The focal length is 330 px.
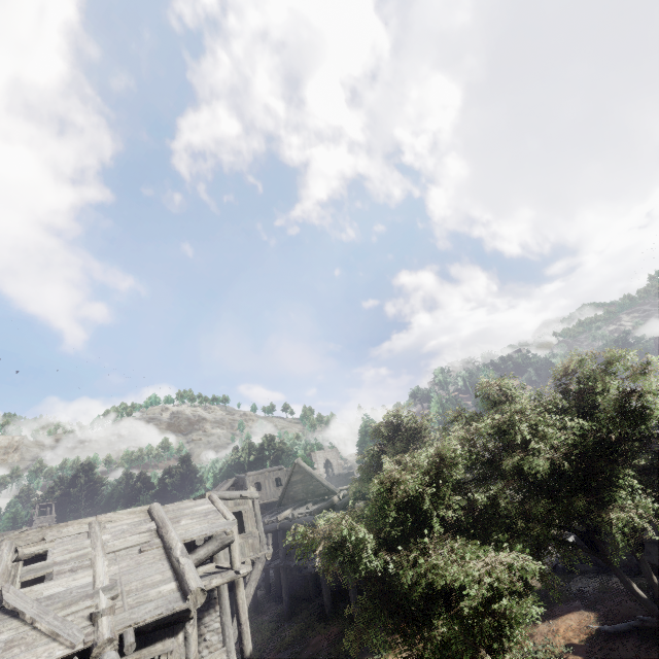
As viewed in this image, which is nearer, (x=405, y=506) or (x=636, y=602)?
(x=405, y=506)

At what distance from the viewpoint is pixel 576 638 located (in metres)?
10.9

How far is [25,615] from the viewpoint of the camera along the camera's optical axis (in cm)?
841

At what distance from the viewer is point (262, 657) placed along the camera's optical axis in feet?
57.8

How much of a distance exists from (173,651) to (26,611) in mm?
3916

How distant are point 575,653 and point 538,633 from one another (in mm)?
1587

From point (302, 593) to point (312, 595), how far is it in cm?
179

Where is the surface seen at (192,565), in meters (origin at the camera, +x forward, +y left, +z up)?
(10.41, 4.34, -7.47)

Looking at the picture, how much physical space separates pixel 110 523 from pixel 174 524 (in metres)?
2.41

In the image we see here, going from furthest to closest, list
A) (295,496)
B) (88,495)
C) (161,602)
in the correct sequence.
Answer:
1. (88,495)
2. (295,496)
3. (161,602)

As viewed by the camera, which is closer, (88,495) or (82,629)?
(82,629)

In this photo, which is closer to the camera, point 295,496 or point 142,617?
point 142,617

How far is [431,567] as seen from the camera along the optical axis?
7043 mm

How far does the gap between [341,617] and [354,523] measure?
13204mm

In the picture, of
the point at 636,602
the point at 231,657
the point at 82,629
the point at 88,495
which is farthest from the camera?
the point at 88,495

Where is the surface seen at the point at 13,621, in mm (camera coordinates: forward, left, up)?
(8359, 8007, -7406)

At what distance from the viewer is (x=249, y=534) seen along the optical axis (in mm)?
15852

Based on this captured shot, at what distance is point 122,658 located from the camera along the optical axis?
27.8ft

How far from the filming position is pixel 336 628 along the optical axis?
54.7 ft

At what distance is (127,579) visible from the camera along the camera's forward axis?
10055 millimetres

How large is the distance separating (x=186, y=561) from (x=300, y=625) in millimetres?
12599

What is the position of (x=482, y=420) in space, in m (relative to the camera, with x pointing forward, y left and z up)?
(11.51, -5.34, -3.18)

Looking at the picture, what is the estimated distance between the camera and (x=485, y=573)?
19.5ft
